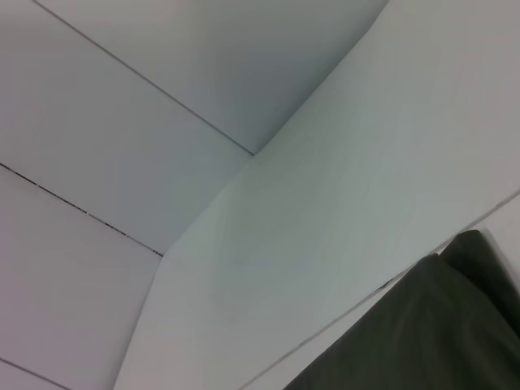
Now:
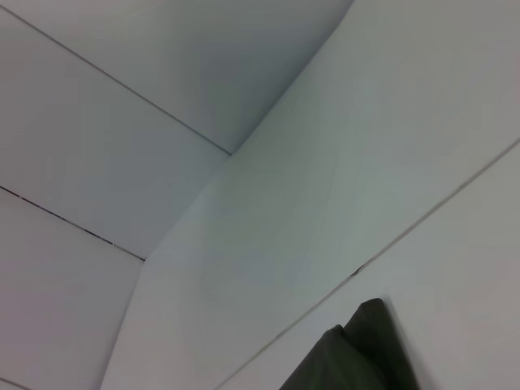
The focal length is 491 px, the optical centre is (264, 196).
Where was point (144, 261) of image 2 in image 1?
[161, 256]
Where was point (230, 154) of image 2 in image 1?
[252, 155]
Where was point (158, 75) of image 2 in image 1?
[185, 73]
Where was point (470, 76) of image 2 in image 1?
[510, 93]
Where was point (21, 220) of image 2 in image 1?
[43, 211]
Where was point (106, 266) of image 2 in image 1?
[124, 260]
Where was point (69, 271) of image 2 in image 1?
[88, 264]
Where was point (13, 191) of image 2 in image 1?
[36, 182]
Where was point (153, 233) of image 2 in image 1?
[171, 229]
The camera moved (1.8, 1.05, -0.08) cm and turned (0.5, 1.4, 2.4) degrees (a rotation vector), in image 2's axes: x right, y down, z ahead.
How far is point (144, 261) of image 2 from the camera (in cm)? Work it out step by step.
Match in image 1: (161, 256)
Lens distortion: small
Corrected for the turn = (161, 256) rotated by (-0.5, -1.4, -2.4) degrees = (151, 265)
Disparity in x = 151 - 144 = 7 px, too small to triangulate
Depth by eye ~ 119.7 cm
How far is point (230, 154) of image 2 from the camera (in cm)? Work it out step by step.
Match in image 1: (252, 155)
Lens distortion: small
Corrected for the turn = (252, 155) rotated by (-0.5, -1.4, -2.4) degrees = (238, 160)
Disparity in x = 238 - 230 = 8 px, too small to triangulate
Depth by eye ~ 101.9 cm
